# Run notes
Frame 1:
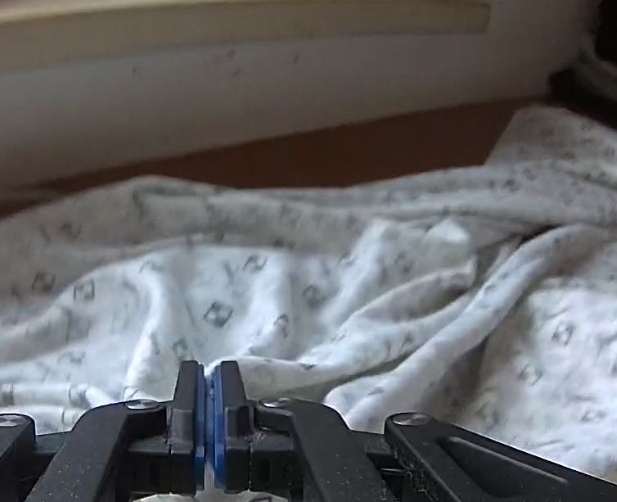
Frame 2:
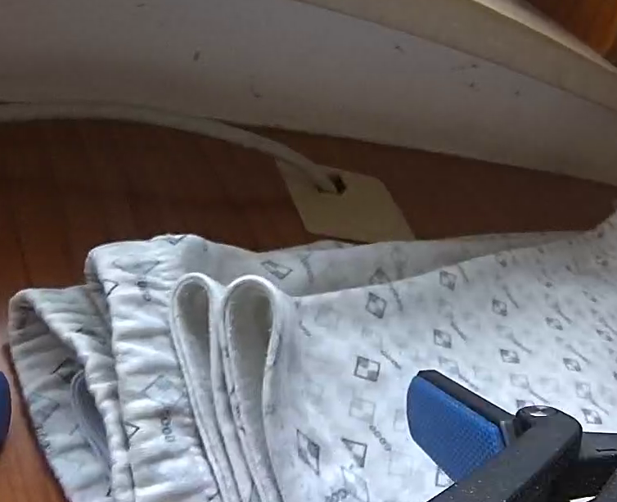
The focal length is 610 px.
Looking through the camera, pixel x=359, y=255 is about 10 inches away.
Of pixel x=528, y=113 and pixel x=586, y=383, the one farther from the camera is pixel x=528, y=113.
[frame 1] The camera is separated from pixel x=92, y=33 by 11 inches.
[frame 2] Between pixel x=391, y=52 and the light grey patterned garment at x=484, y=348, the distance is 7 inches.
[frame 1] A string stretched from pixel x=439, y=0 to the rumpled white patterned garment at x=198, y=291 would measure 13 inches.
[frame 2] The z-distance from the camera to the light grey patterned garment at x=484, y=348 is 10 inches.
